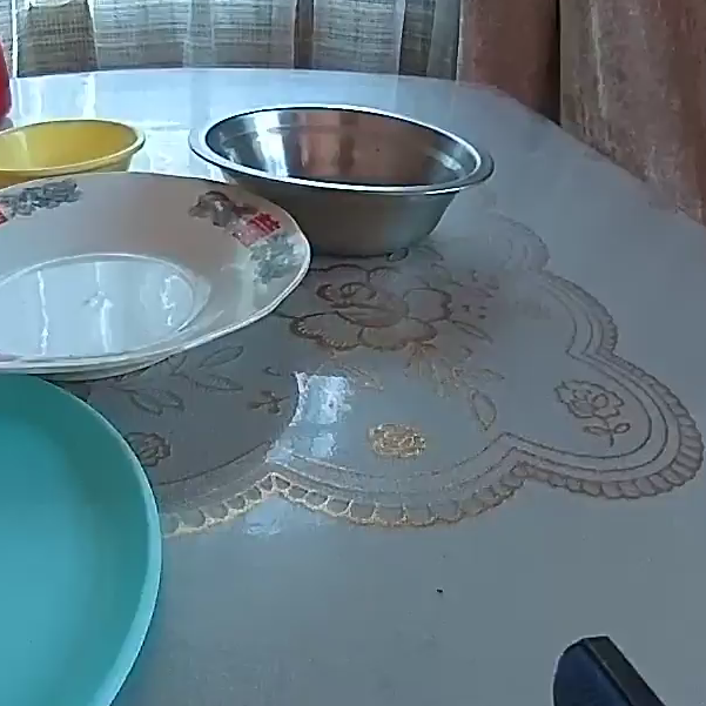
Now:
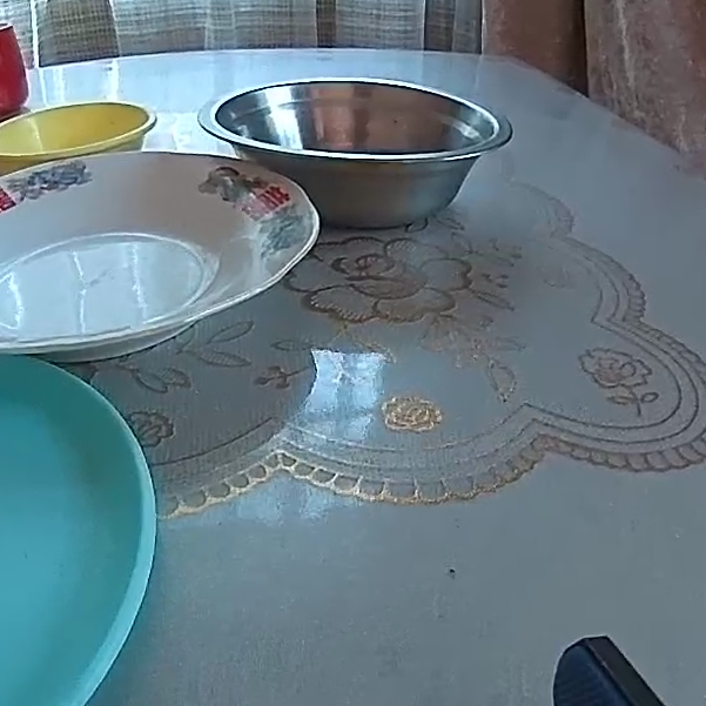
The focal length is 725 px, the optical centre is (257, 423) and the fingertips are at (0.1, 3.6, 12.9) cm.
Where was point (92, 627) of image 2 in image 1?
[103, 644]
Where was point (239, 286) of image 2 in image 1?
[232, 313]
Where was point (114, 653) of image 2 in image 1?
[126, 670]
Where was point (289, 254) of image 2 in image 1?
[281, 283]
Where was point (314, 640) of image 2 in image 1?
[312, 656]
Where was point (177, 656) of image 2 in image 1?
[183, 670]
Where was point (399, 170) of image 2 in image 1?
[384, 201]
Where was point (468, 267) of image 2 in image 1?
[448, 297]
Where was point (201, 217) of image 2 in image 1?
[192, 242]
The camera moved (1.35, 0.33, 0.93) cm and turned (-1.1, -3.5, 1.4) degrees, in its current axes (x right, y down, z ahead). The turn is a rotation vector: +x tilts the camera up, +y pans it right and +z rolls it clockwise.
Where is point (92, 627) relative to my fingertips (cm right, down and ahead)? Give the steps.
In image 1: (103, 644)
Lens distortion: small
Corrected for the turn = (103, 644) rotated by (1.1, 3.5, -1.4) degrees = (155, 630)
Shift in x = 155 - 92 = 63 px
Pixels from centre = 155 - 257 = -102 px
Depth = (focal length * move right - pixels from centre * move ahead) / shift = (725 * 1.35 - (-102) * 0.93) / 63 = (978.75 - (-94.86)) / 63 = 1073.61 / 63 = 17.0 cm
Right of the camera ≈ -4.1 cm
Down from the camera ≈ 5.0 cm
Offset = (right, down, depth) - fingertips = (-4.1, 5.0, 17.0) - (0.1, 3.6, 12.9) = (-4.2, 1.4, 4.1) cm
Between the fingers? no
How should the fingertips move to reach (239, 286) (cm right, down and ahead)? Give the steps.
In image 1: (232, 313)
Lens distortion: small
Corrected for the turn = (232, 313) rotated by (1.1, 3.5, -1.4) degrees = (273, 299)
Shift in x = 273 - 239 = 34 px
Pixels from centre = 273 - 257 = 16 px
Depth = (focal length * move right - pixels from centre * move ahead) / shift = (725 * 1.35 - 16 * 0.93) / 34 = (978.75 - 14.88) / 34 = 963.87 / 34 = 28.3 cm
Right of the camera = (x - centre x) * depth / focal length = (239 - 257) * 28.3 / 725 = -0.7 cm
Down from the camera = (y - centre y) * depth / focal length = (286 - 423) * 28.3 / 725 = -5.3 cm
Offset = (right, down, depth) - fingertips = (-0.7, -5.3, 28.3) - (0.1, 3.6, 12.9) = (-0.8, -8.9, 15.4) cm
Between the fingers? no
